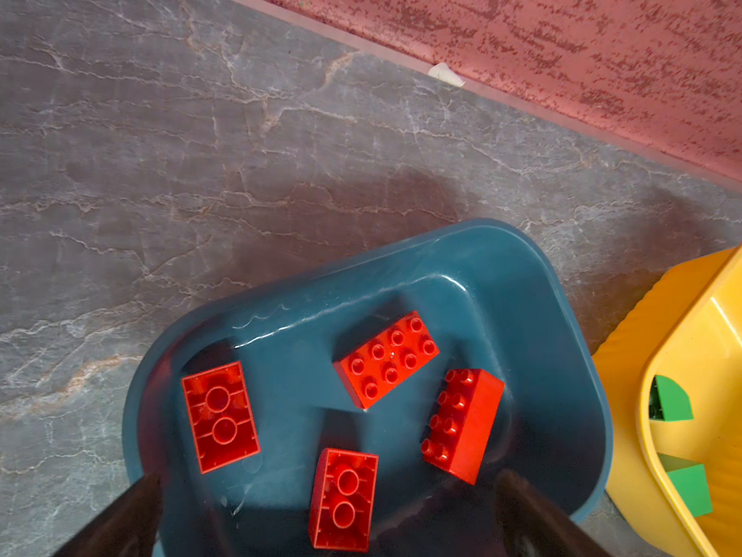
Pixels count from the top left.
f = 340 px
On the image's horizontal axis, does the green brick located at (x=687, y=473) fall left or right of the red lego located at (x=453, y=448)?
Right

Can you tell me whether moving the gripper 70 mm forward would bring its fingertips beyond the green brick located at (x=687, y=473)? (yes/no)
No

